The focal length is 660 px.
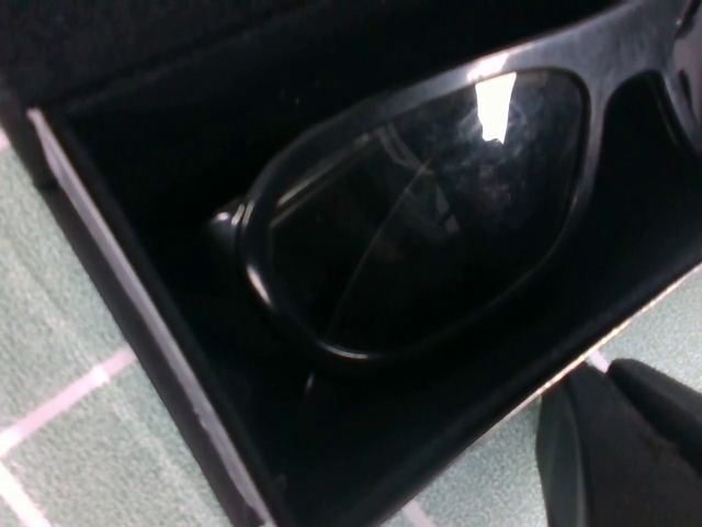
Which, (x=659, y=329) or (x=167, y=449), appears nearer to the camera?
(x=167, y=449)

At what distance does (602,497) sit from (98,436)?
73 millimetres

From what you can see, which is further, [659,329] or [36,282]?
[659,329]

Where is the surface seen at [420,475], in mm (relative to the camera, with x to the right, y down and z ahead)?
(9, 24, 77)

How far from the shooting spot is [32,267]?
0.342 feet

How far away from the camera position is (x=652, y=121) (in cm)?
10.7

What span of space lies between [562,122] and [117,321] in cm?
7.6

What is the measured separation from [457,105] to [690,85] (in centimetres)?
4.2

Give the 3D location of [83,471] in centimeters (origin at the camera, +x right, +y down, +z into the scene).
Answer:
(-4.0, 3.0, 10.2)

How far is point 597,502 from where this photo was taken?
67 millimetres

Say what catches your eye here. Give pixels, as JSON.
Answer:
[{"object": "glasses", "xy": [439, 210]}]

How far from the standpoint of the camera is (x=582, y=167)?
10.3cm

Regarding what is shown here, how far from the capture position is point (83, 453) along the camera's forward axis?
4.01 inches

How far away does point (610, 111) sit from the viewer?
0.104m

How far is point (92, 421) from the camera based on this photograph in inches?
4.06

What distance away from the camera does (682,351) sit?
138 mm

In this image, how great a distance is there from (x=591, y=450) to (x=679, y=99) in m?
0.062

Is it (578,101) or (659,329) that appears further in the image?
(659,329)
